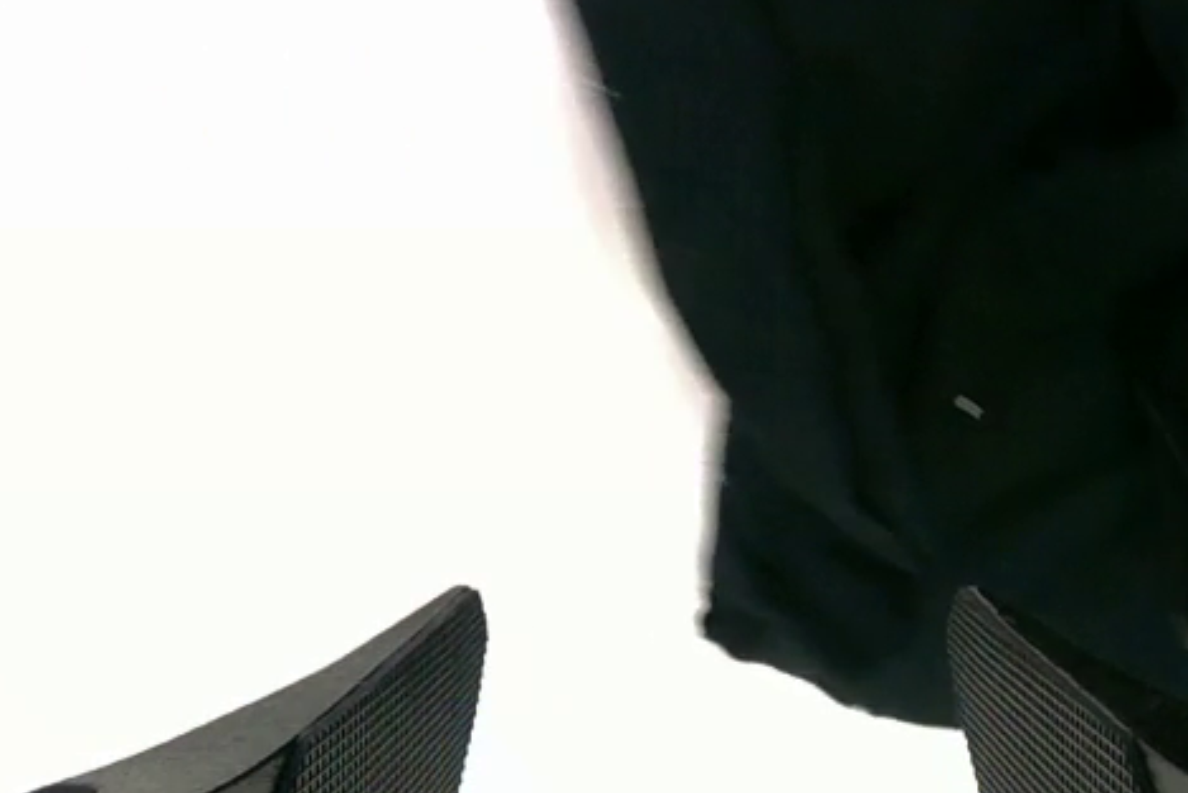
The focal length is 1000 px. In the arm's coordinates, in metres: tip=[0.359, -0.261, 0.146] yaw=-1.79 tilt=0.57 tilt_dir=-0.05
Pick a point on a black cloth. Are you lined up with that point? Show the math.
Black cloth: pixel (996, 160)
Spot straight below the gripper: (757, 457)
Error right in the picture ≈ 0.051 m
Error up in the picture ≈ 0.067 m
Picture right, in the arm's axes = (cos(yaw), sin(yaw)) = (cos(-1.79), sin(-1.79)) = (-0.217, -0.976)
Picture up, in the arm's axes = (-sin(yaw), cos(yaw)) = (0.976, -0.217)
Move = error right × picture right + error up × picture up = 0.051 × (-0.217, -0.976) + 0.067 × (0.976, -0.217) = (0.054, -0.064) m
New position = tip + move = (0.359, -0.261) + (0.054, -0.064) = (0.413, -0.325) m
Distance to move = √(0.054² + (-0.064)²) = 0.084 m
Lined up (within 0.02 m)? 0.084 ≥ 0.02, so no
